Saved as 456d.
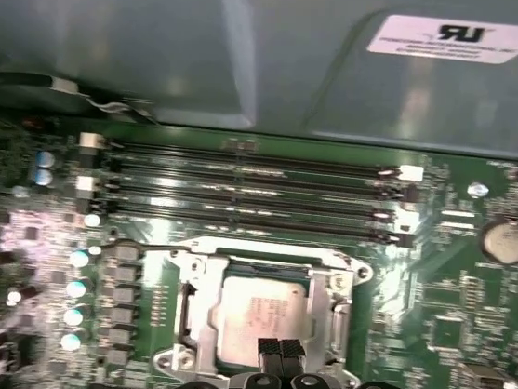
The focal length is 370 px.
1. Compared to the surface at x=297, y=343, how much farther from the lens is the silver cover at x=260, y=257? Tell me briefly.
4 centimeters farther.
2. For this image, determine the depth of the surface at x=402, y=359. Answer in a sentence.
Its depth is about 18 centimeters.
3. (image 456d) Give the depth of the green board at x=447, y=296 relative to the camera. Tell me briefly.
18 centimeters or so.
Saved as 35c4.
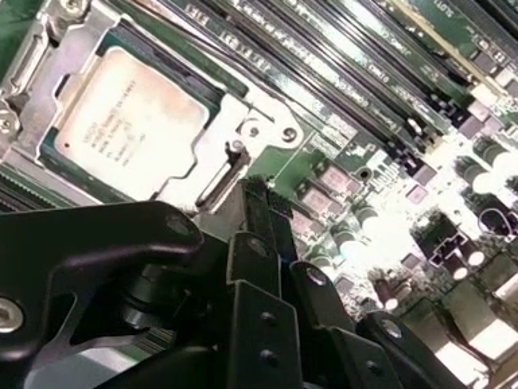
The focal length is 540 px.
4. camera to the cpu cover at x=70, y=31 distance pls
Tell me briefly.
Looks like 16 centimeters.
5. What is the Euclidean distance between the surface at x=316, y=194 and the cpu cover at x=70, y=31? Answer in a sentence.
The distance is about 10 centimeters.
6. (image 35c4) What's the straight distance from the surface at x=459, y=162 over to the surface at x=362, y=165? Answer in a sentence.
I get 3 centimeters.
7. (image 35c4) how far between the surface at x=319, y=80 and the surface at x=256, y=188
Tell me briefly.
Best guess: 5 centimeters.
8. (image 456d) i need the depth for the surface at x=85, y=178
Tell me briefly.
Roughly 17 centimeters from the viewpoint.
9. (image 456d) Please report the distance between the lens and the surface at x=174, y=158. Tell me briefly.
Roughly 18 centimeters from the viewpoint.
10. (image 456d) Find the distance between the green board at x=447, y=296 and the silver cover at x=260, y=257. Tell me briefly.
Estimated: 9 centimeters.
